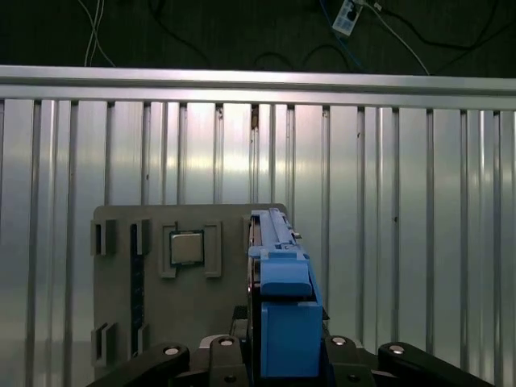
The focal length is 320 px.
Q1. Find which of the disk @ <282, 306> and the fixture plate @ <210, 323> lies farther from the camera.
A1. the fixture plate

Q2. With the gripper opened to 0.016m, will the processor chip @ <187, 247> fit between the fingers? Write 1 for yes and 0 for no.
A2. 0

